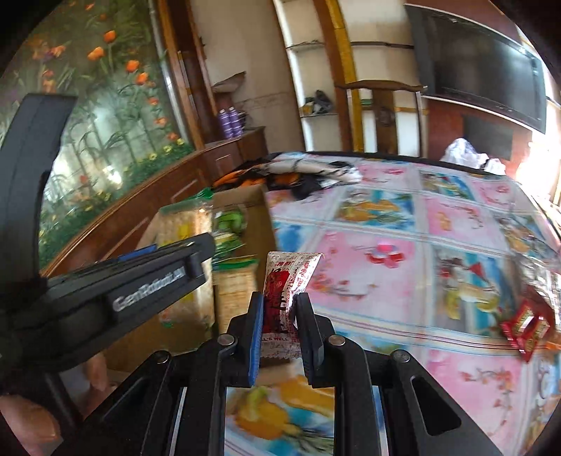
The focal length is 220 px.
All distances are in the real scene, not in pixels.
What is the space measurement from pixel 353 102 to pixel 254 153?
81.8 centimetres

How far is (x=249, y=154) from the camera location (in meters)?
1.470

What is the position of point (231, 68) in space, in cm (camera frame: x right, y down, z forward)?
(-37.0, -142.2, 130.9)

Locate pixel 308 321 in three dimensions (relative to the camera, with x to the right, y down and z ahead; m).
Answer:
(0.014, 0.036, 0.091)

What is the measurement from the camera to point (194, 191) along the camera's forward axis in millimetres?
1244

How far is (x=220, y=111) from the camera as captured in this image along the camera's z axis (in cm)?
126.4

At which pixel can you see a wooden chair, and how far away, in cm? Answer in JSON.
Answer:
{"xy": [382, 115], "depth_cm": 82.0}

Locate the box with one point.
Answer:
(245,200)

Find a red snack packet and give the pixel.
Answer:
(526,326)

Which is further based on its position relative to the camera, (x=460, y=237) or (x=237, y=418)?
(x=460, y=237)

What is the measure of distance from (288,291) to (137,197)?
1.064 m

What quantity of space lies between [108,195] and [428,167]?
1.230m

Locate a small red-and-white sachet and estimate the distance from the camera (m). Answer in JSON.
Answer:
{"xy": [285, 283], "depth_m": 0.119}

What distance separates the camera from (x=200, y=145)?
1239 mm

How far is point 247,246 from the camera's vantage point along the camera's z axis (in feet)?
0.942

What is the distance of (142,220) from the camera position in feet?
3.056

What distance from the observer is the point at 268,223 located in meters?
0.309

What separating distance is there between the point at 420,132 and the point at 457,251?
2.983 feet

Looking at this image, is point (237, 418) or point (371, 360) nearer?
point (371, 360)

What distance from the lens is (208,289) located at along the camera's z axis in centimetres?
15.9

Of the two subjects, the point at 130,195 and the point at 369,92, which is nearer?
the point at 130,195

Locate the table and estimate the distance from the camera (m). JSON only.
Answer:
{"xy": [403, 252], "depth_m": 0.232}
